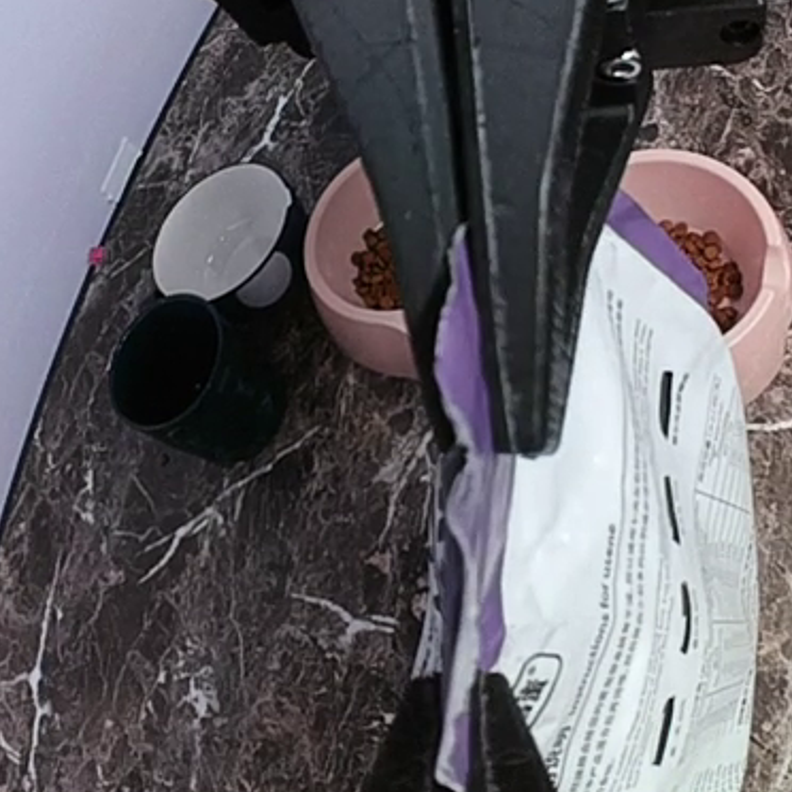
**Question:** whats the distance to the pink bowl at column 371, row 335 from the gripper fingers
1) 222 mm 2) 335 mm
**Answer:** 2

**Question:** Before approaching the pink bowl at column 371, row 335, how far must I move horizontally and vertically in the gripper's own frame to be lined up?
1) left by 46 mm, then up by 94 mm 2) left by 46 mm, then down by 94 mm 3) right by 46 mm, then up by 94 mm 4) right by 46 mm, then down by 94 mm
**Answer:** 2

